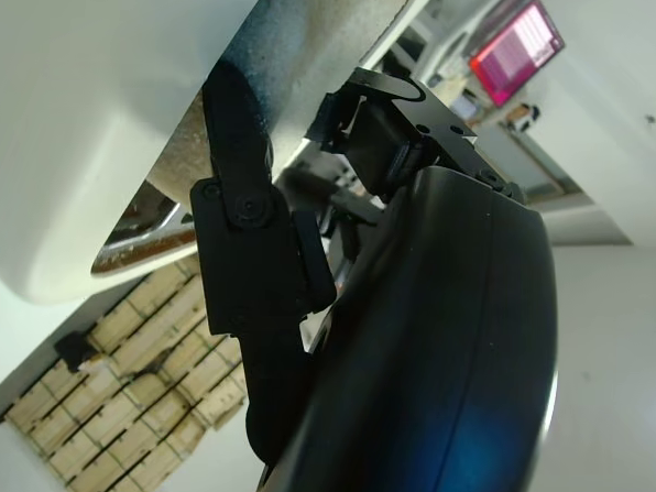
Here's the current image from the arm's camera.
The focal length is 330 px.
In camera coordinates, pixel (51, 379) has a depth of two hundred sixty-one centimetres.
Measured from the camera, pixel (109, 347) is two hundred sixty-seven centimetres away.
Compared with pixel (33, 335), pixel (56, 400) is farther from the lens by two hundred six centimetres.
